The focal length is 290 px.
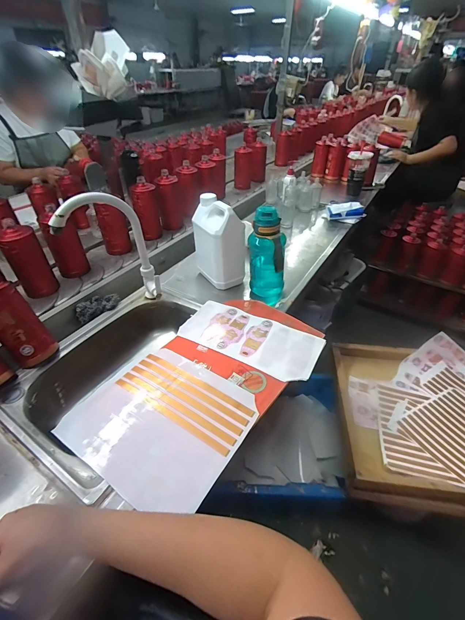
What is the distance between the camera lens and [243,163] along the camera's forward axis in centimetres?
151.8

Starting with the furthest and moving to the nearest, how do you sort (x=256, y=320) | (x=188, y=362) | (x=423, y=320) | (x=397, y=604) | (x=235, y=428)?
1. (x=423, y=320)
2. (x=397, y=604)
3. (x=256, y=320)
4. (x=188, y=362)
5. (x=235, y=428)

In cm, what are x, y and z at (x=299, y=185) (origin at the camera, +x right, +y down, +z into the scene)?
(31.6, -58.5, 137.2)

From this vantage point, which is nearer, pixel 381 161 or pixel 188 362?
pixel 188 362

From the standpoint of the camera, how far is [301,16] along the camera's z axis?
1.890 m

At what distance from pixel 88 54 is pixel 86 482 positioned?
3.605 feet

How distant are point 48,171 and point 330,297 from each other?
1908mm

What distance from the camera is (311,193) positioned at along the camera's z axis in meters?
1.328

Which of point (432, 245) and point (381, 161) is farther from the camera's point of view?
point (381, 161)

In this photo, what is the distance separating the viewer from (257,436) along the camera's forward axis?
992mm

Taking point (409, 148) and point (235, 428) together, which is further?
point (409, 148)

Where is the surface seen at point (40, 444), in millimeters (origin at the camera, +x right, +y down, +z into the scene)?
(-333, 233, 503)

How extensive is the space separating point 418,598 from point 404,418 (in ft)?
1.804

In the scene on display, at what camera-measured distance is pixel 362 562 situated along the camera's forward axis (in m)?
0.912

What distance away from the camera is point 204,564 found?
0.911 ft

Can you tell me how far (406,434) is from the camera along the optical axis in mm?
715

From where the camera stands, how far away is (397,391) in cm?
81.7

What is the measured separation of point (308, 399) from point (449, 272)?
106.8 centimetres

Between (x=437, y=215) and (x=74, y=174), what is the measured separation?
1.995 m

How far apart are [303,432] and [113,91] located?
127.2 centimetres

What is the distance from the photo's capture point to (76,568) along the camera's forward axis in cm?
35.0

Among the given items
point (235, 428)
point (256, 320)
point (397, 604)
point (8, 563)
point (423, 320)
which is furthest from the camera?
point (423, 320)

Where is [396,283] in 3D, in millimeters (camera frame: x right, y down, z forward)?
(967, -154, 1712)
